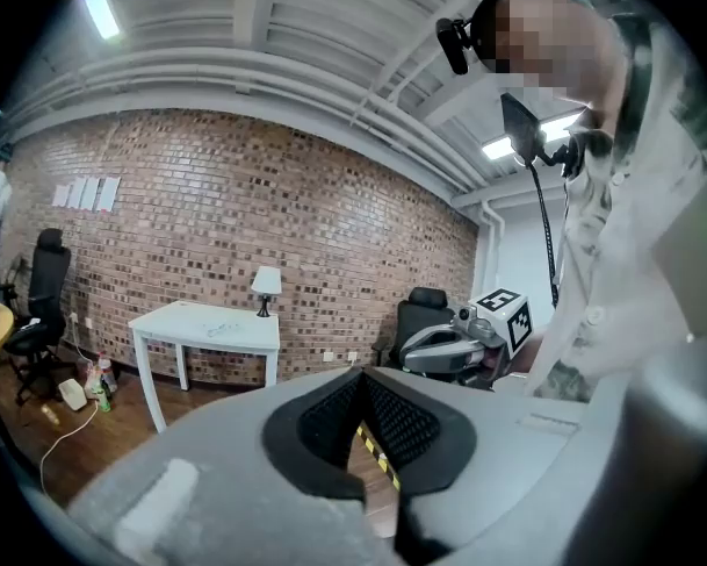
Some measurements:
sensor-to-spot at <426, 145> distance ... 1.36 m
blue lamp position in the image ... Not visible
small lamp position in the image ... <265, 283>
